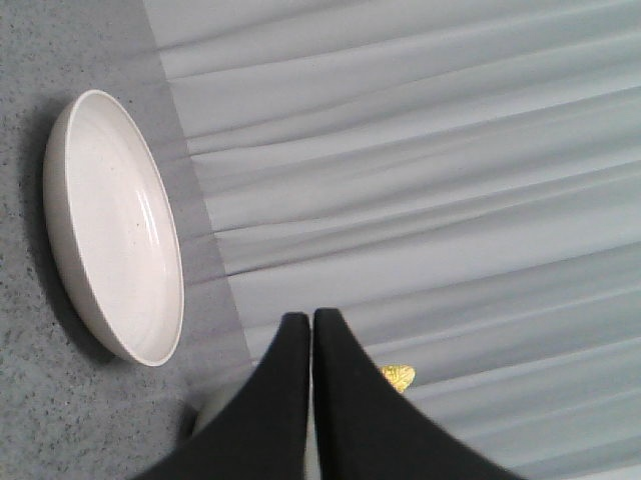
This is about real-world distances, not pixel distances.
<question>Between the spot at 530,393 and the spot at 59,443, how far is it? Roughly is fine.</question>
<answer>969 millimeters</answer>
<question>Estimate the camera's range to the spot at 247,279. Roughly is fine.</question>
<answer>850 millimeters</answer>
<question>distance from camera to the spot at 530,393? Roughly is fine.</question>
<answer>1004 millimeters</answer>
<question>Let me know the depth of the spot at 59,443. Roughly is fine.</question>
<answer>255 millimeters</answer>
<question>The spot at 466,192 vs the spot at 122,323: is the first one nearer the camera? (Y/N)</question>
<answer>N</answer>
